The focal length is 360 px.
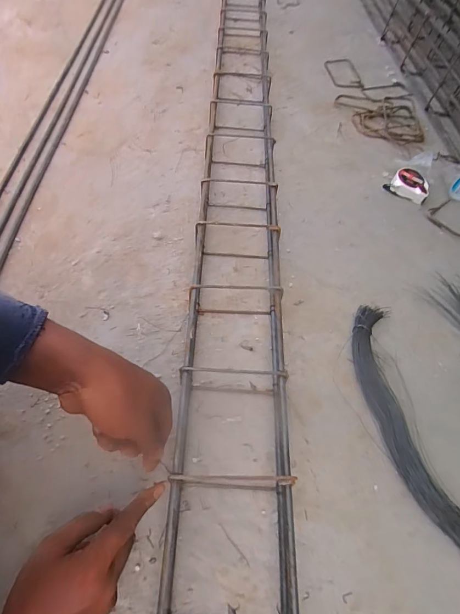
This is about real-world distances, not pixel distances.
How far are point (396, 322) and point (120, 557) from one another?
50.9 centimetres

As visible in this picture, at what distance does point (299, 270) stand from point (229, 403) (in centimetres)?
28.3

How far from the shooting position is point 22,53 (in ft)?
3.492

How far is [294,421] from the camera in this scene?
0.506 m

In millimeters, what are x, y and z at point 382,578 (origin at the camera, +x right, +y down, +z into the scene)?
(179, 317, 422)

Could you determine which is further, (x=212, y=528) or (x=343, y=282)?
(x=343, y=282)

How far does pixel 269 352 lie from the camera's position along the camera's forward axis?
0.567 meters

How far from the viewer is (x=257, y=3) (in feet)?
4.065

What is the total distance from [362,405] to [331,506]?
0.473ft

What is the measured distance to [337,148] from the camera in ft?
2.897

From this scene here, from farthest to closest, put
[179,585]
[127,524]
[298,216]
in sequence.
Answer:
[298,216] > [179,585] > [127,524]

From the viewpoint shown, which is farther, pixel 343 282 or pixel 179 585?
pixel 343 282

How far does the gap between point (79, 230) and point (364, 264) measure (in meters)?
0.544

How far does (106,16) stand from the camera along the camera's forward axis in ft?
3.799

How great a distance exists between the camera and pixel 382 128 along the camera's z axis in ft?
3.006

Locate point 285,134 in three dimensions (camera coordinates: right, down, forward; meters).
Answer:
(0.138, -0.430, 0.902)

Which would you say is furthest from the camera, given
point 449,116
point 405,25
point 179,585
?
point 405,25

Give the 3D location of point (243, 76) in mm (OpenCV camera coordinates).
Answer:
(40, -662, 1036)

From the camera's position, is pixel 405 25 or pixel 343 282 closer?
pixel 343 282

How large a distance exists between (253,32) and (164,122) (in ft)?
1.736

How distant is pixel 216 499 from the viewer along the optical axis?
17.87 inches

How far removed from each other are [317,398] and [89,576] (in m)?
0.340

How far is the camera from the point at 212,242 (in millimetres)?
680
